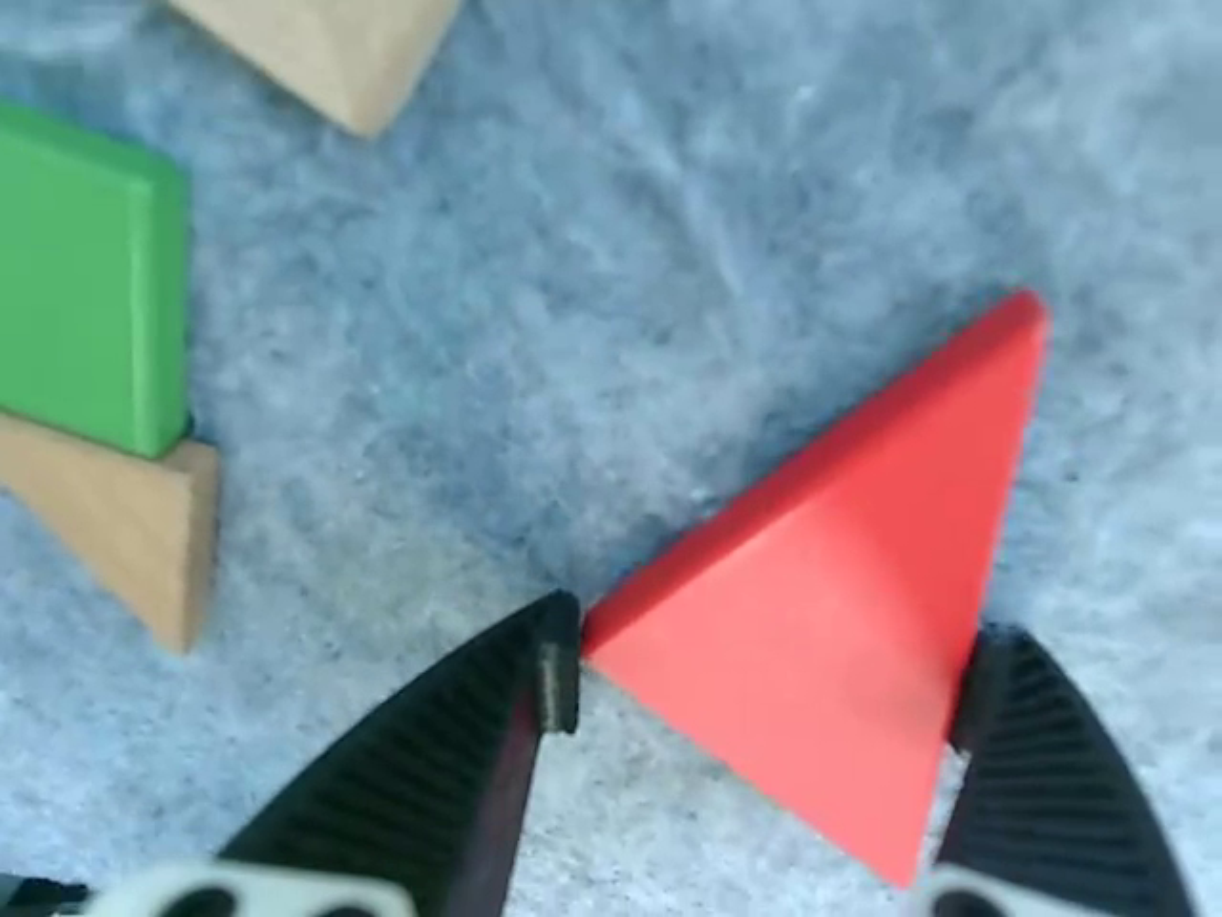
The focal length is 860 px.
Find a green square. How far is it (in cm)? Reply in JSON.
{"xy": [90, 205], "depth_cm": 8.5}
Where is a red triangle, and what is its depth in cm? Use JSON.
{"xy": [799, 635], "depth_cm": 10.6}
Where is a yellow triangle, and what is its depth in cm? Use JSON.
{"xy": [138, 516], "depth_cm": 10.9}
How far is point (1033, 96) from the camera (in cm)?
7.7
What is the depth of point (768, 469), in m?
0.103
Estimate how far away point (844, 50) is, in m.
0.077
